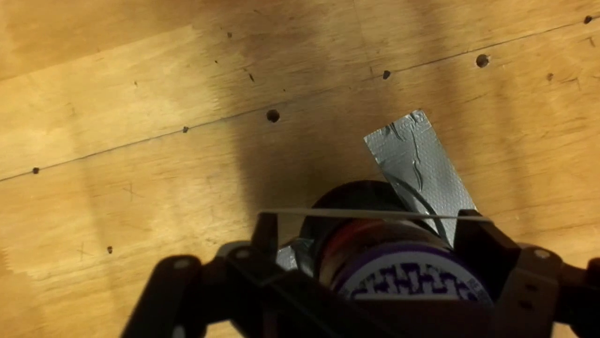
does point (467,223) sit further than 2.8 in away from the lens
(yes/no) Yes.
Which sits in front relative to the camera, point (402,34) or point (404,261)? Closer: point (404,261)
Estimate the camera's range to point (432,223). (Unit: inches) I'd say 10.2 in.
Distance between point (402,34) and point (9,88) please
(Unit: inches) Roughly 12.3 in in a straight line.
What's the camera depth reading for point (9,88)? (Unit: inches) 10.9 in or so.
